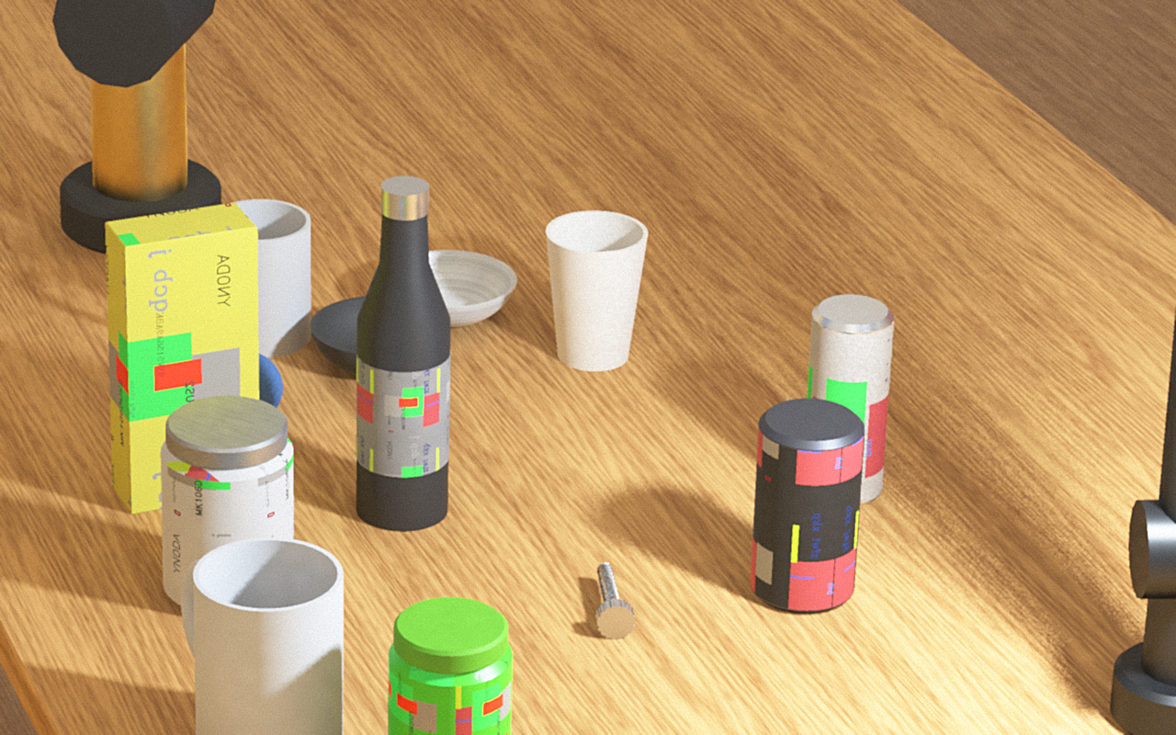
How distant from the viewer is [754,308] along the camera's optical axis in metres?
2.933

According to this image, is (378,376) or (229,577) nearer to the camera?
(229,577)

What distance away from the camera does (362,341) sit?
2575 millimetres

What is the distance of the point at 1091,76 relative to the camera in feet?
18.591

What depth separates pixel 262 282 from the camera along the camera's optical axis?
281.2cm

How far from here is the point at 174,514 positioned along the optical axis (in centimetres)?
249.2

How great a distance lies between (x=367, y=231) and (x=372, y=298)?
18.57 inches

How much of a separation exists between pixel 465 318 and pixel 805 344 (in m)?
0.242

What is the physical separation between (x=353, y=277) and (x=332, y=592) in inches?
26.37

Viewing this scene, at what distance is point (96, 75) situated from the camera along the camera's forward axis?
2.928 meters

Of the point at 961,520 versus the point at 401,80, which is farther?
the point at 401,80

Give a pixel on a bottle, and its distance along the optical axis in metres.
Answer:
(403,373), 2.569 metres

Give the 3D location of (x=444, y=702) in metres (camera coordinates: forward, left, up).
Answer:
(2.283, 0.081, -0.188)

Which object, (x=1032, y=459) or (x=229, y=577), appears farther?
(x=1032, y=459)

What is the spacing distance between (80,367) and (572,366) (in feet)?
1.123

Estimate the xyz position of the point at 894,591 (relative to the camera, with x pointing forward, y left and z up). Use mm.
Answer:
(2570, -194, -142)

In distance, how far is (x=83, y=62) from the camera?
292.6 centimetres

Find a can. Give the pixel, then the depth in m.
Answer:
(807,505), 2.502 m

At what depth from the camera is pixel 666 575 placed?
8.462 ft
